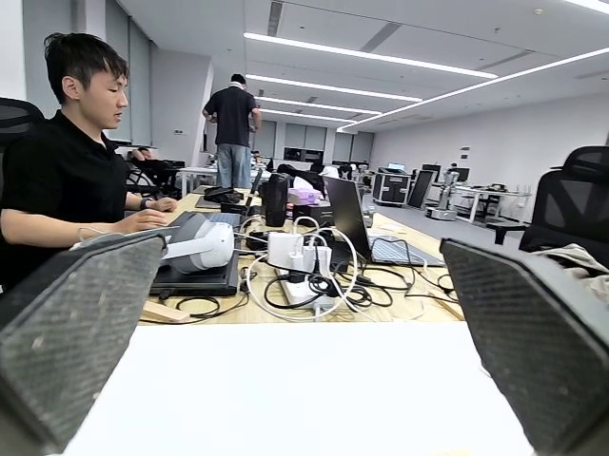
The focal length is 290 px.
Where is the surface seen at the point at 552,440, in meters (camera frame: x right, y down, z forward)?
(0.045, 0.037, 0.052)

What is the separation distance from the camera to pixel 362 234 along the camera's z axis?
0.817 m

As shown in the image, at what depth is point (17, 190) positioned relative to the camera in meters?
0.689

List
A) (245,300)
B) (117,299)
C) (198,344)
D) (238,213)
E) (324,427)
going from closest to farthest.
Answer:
(117,299) → (324,427) → (198,344) → (245,300) → (238,213)

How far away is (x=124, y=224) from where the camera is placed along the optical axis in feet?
2.436

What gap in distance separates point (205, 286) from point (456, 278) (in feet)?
1.662

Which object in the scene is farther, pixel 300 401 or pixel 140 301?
pixel 300 401

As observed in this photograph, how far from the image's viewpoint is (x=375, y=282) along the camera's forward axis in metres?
0.688

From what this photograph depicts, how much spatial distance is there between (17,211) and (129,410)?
2.253 feet

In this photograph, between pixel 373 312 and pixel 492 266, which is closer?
pixel 492 266

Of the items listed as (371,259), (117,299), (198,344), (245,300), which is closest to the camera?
(117,299)

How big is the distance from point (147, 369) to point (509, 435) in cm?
40.4

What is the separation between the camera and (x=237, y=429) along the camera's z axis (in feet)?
0.909

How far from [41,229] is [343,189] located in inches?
30.76

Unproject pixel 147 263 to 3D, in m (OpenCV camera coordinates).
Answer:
(-0.043, 0.008, 0.079)

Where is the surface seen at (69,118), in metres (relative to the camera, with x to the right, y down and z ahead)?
(-0.642, -0.323, 0.793)

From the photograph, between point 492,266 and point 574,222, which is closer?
point 492,266

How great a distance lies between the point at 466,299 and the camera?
0.076m

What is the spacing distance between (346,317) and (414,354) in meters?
0.131

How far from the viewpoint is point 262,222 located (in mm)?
1179

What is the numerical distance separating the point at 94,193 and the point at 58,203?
0.310 feet

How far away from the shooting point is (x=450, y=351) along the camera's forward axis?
1.425ft

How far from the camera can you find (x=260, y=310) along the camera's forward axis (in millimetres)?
508
